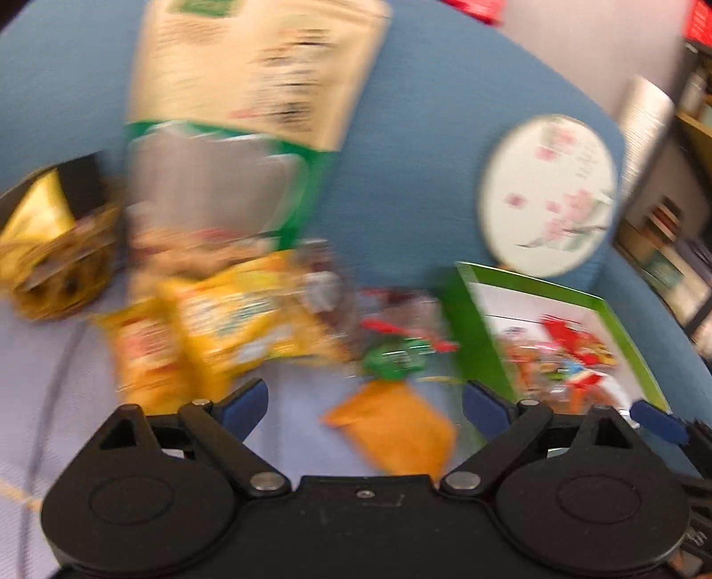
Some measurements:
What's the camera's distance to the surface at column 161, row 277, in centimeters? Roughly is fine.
22 centimeters
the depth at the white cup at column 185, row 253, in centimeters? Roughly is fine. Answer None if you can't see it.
None
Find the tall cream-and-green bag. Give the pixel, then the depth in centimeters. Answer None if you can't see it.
column 249, row 116, 20 centimeters
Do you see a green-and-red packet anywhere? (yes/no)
Yes
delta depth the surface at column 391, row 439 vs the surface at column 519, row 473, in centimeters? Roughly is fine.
15 centimeters
